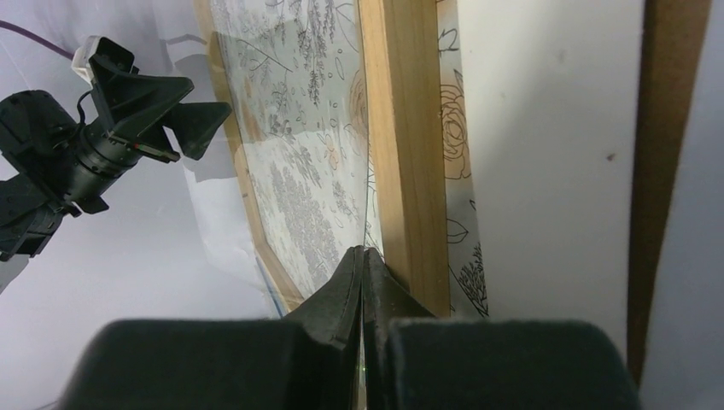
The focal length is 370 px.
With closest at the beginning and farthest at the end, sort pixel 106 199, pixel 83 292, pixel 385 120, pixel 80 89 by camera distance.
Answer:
pixel 385 120, pixel 80 89, pixel 106 199, pixel 83 292

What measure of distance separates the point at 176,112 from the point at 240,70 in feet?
0.410

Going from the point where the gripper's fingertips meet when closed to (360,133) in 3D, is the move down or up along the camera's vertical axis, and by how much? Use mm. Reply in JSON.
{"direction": "up", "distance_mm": 48}

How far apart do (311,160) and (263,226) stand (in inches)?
11.03

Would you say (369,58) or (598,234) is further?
(369,58)

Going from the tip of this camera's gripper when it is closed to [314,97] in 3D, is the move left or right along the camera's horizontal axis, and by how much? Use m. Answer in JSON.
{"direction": "left", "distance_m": 0.024}

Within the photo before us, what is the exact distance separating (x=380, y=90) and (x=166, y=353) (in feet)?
0.277

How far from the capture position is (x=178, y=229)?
23.61 inches

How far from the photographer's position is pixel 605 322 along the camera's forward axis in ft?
0.232

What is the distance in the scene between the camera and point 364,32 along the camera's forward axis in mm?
101

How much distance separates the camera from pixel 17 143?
372mm

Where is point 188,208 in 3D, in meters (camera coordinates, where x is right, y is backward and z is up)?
(-0.283, -0.587, 0.001)

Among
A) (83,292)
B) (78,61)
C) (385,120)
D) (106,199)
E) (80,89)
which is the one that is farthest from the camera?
(83,292)

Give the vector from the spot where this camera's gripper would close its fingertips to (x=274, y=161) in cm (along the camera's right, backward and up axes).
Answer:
(-7.6, -16.3, 5.9)

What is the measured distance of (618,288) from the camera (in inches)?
2.60

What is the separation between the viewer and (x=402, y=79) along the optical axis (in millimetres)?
96

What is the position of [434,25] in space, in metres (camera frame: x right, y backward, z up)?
(0.017, -0.093, 0.047)

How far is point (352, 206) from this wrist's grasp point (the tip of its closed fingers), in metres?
0.035

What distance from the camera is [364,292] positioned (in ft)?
0.319

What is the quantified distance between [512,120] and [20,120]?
0.488 meters

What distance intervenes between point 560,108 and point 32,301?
2.405ft

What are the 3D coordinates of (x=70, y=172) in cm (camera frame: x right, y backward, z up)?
(-30.8, -38.1, 3.8)

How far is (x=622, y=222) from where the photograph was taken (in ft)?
0.204

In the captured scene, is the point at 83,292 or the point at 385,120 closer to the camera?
the point at 385,120

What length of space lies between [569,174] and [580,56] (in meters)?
0.021

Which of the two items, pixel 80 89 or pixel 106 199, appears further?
pixel 106 199

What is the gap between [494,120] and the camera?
8.1 centimetres
